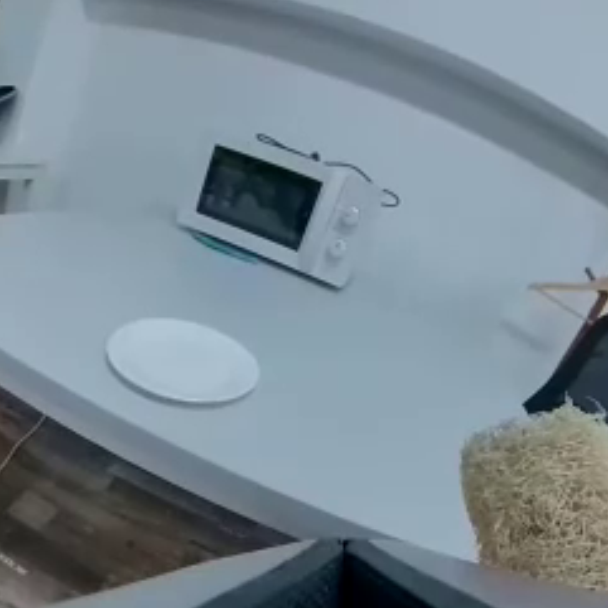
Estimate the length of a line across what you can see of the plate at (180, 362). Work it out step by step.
True size ≈ 15.0 cm
Edge pixels: (107, 362), (256, 362)
Apparent size = 256 - 107 = 149 px
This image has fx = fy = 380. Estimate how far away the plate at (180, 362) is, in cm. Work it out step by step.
Distance from the camera = focal length × true size / apparent size = 380 × 15.0 / 149 = 38.3 cm
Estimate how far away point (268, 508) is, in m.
0.278
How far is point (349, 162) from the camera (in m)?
1.172
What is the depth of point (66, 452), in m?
1.027
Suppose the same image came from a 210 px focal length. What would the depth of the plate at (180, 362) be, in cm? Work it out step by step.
Distance from the camera = focal length × true size / apparent size = 210 × 15.0 / 149 = 21.1 cm
